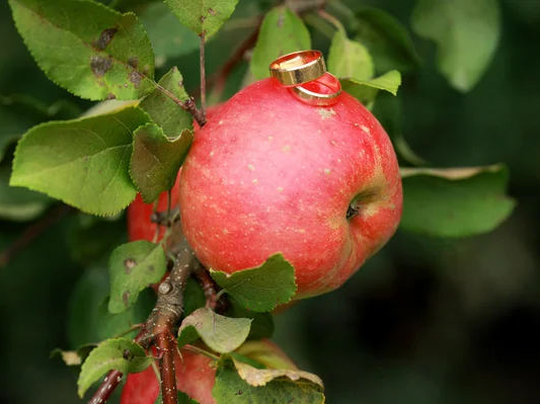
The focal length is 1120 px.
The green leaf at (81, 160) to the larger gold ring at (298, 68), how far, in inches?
I'd say 3.3 in.
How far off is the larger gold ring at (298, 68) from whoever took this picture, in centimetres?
I'd say 40.4 cm.
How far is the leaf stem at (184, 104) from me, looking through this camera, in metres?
Estimated at 0.411 m.
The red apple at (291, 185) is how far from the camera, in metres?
0.393 m from the camera.
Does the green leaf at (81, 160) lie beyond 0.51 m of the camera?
Nope
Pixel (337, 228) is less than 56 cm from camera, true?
Yep
